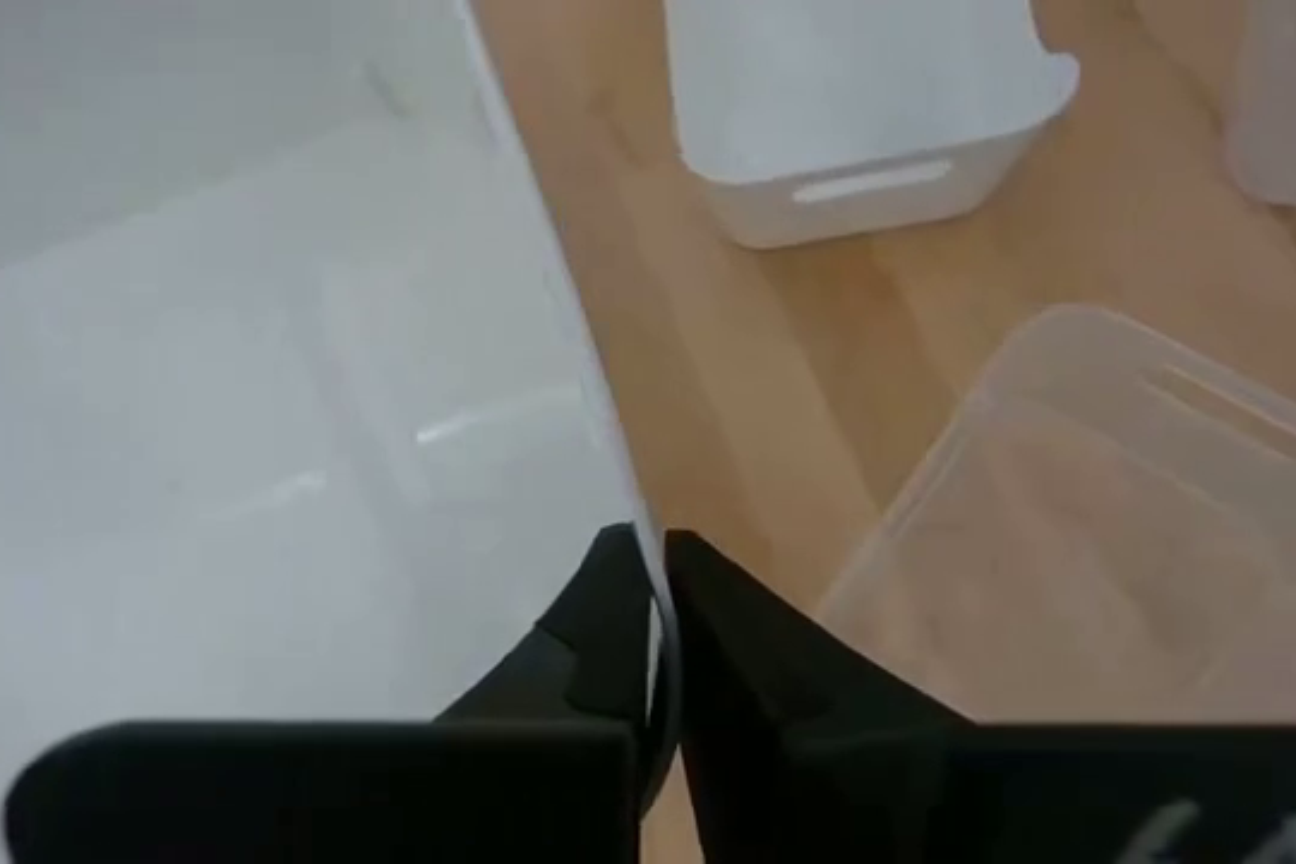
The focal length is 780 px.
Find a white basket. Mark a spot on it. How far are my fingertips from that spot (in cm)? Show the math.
Where the fingertips would meet: at (659, 576), depth ≈ 11.0 cm
White basket: at (865, 106), depth ≈ 36.2 cm
Ahead = object depth − fingertip depth = 36.2 − 11.0 = 25.2 cm
Right of the fingertips ≈ 12.0 cm
Down from the fingertips ≈ -17.5 cm
Straight-line distance = √(ahead² + right² + down²) = √(25.2² + 12.0² + (-17.5)²) = 32.9 cm
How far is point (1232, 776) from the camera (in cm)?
3.5
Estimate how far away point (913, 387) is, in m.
0.34
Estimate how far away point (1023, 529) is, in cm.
31.3
